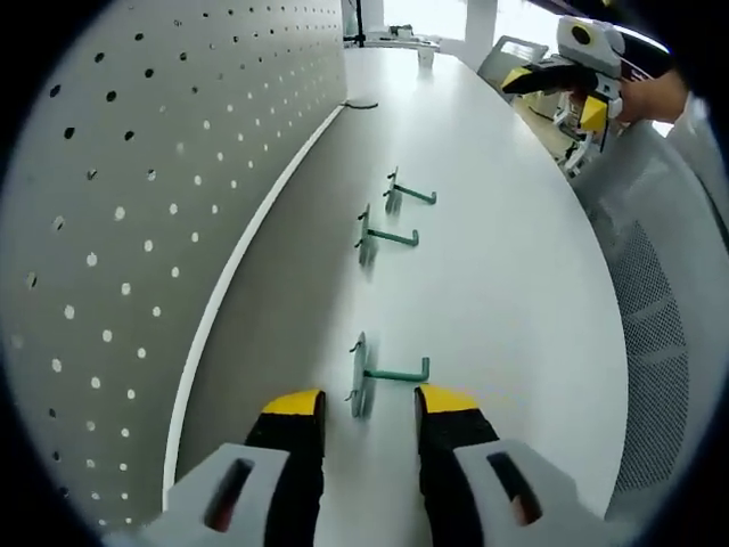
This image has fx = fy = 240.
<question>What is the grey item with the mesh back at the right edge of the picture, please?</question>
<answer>It looks like a chair</answer>
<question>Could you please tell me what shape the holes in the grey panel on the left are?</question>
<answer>Round</answer>
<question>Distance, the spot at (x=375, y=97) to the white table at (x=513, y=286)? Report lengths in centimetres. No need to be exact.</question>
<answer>41</answer>
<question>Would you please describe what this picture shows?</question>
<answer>A gripper with yellow-tipped fingers is over a white table where three green metal hooks lie in a row beside a perforated panel, with another gripper held by a hand at the upper right.</answer>
